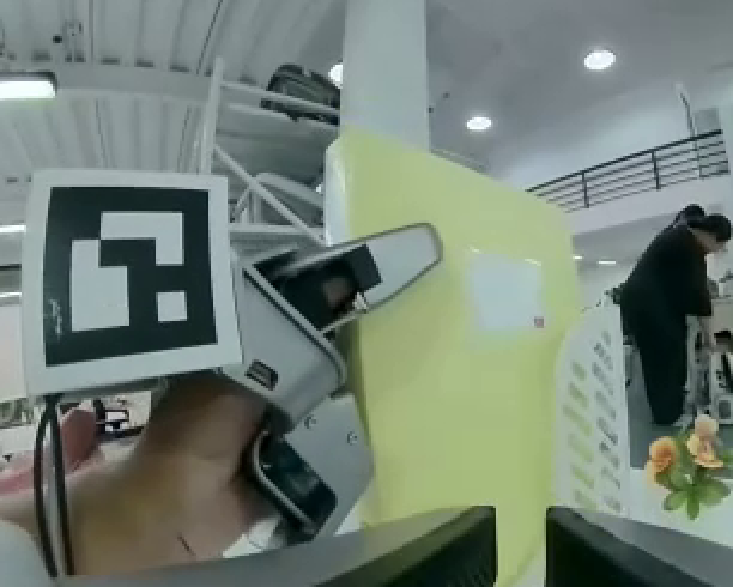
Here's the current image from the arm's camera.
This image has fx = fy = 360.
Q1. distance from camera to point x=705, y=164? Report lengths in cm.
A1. 401.0 centimetres

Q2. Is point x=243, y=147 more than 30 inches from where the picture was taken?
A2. yes

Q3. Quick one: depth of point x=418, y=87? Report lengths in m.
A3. 1.287 metres

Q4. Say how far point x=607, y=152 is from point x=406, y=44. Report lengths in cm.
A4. 635.1 centimetres

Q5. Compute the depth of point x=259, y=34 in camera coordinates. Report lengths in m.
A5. 2.185 metres

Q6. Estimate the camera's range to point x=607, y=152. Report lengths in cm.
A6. 565.2 centimetres

